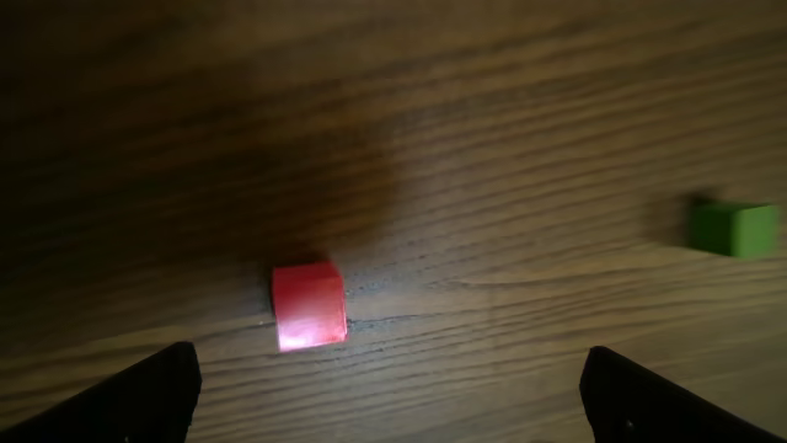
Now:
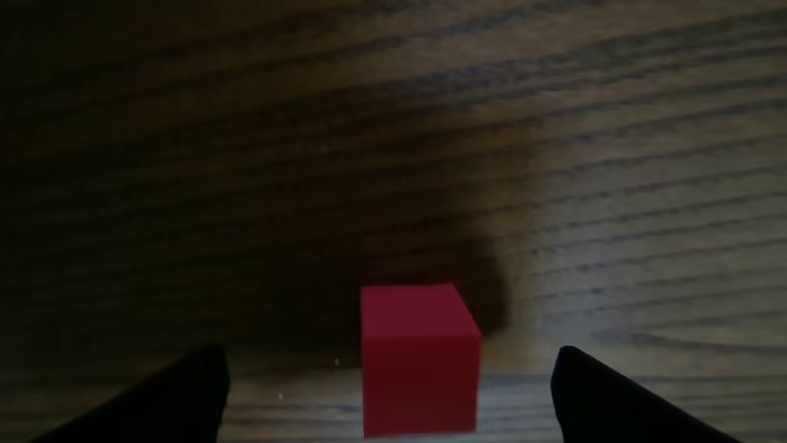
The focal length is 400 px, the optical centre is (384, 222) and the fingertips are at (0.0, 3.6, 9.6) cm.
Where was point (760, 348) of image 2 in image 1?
[524, 283]
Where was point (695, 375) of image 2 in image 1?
[492, 305]
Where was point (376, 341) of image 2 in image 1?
[282, 294]
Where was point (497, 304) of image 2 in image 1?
[362, 272]
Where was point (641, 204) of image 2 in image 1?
[439, 202]
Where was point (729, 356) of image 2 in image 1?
[510, 290]
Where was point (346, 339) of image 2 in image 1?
[265, 306]
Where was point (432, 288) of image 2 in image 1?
[315, 265]
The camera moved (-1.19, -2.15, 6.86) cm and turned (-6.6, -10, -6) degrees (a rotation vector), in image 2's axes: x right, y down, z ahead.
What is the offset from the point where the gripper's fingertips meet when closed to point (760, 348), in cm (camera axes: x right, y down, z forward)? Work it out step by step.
Match in image 1: (524, 283)
Lens distortion: small
Corrected for the turn = (524, 283) rotated by (6.6, 10, 6) degrees = (600, 258)
Disparity in x = 600 - 760 = -160 px
Pixels from centre = 600 - 384 = 216 px
Depth = (focal length * move right - pixels from centre * move ahead) / disparity = (400 * (-1.19) - 216 * 6.86) / (-160) = (-476 - 1481.76) / (-160) = -1957.76 / (-160) = 12.2 cm
Right of the camera = (x - centre x) * depth / focal length = (760 - 384) * 12.2 / 400 = 11.5 cm
Down from the camera = (y - centre y) * depth / focal length = (348 - 222) * 12.2 / 400 = 3.8 cm
Offset = (right, down, depth) - fingertips = (11.5, 3.8, 12.2) - (0.0, 3.6, 9.6) = (11.5, 0.2, 2.6) cm
Between the fingers? no
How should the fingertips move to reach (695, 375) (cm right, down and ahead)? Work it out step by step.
Match in image 1: (492, 305)
Lens distortion: small
Corrected for the turn = (492, 305) rotated by (6.6, 10, 6) degrees = (561, 277)
Disparity in x = 561 - 695 = -134 px
Pixels from centre = 561 - 384 = 177 px
Depth = (focal length * move right - pixels from centre * move ahead) / disparity = (400 * (-1.19) - 177 * 6.86) / (-134) = (-476 - 1214.22) / (-134) = -1690.22 / (-134) = 12.6 cm
Right of the camera = (x - centre x) * depth / focal length = (695 - 384) * 12.6 / 400 = 9.8 cm
Down from the camera = (y - centre y) * depth / focal length = (375 - 222) * 12.6 / 400 = 4.8 cm
Offset = (right, down, depth) - fingertips = (9.8, 4.8, 12.6) - (0.0, 3.6, 9.6) = (9.8, 1.2, 3.0) cm
Between the fingers? no
